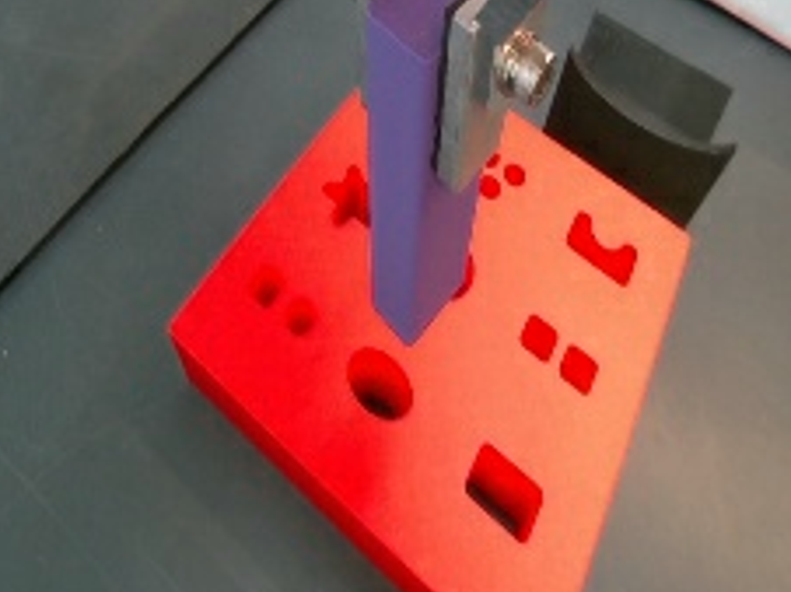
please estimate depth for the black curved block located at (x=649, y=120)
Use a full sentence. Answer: From where the picture was taken, the black curved block located at (x=649, y=120) is about 0.45m away.
